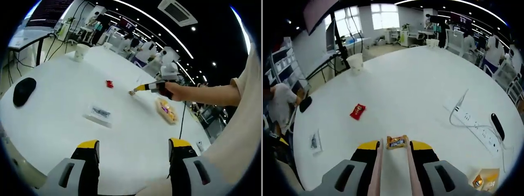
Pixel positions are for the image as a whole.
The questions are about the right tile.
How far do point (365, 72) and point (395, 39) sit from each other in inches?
168.84

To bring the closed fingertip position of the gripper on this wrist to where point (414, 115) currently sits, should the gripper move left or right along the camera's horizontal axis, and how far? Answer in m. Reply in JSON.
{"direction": "right", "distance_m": 0.036}

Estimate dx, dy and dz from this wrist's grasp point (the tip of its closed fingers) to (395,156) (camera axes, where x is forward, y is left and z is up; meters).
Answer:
(0.016, 0.009, -0.052)

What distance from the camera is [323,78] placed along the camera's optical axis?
2080 mm

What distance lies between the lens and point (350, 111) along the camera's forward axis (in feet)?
0.727

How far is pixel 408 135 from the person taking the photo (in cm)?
17.1

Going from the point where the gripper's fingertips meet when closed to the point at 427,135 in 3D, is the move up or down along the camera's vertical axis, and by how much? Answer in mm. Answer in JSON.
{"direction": "down", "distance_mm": 19}

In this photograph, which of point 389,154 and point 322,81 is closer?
point 389,154

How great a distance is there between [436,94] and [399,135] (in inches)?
6.35

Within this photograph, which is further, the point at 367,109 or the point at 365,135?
the point at 367,109

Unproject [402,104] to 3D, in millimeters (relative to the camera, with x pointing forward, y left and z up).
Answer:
(224, -20, -10)

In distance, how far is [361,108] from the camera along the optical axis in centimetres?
21.3

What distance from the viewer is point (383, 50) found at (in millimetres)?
3093

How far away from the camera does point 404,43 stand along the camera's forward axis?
309.3 cm

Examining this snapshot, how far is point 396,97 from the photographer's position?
0.243 metres

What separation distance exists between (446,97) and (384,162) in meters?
0.235

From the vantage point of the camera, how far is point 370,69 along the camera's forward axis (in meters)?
0.368

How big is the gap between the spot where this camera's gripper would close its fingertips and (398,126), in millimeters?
58

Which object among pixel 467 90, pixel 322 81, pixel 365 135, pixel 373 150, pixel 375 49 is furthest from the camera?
pixel 375 49

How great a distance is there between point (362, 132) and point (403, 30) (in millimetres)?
3935

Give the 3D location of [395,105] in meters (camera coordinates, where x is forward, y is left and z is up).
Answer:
(0.223, -0.002, -0.013)

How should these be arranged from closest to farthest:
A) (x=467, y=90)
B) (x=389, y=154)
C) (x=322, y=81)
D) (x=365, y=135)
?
(x=389, y=154), (x=365, y=135), (x=467, y=90), (x=322, y=81)

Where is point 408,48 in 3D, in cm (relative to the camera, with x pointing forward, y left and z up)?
(304.8, -53.7, 217.3)

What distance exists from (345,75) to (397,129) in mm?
368

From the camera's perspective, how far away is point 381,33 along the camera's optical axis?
361.4cm

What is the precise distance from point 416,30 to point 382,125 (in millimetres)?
3504

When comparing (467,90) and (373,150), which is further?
(467,90)
